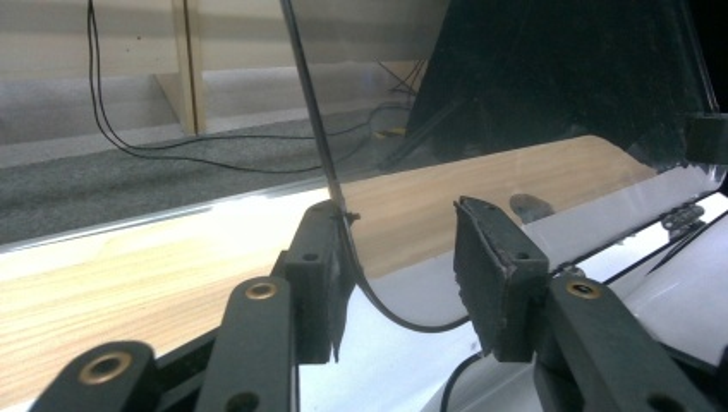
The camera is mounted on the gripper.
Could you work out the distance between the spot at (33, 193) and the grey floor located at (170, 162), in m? 0.356 metres.
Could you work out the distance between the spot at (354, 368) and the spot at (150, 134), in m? 1.361 metres.
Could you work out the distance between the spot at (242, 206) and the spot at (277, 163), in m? 1.105 metres.
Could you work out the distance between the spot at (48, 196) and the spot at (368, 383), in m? 1.212 metres.
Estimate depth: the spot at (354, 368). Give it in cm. 18.1 centimetres.
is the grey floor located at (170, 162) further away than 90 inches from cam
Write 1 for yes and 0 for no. 0
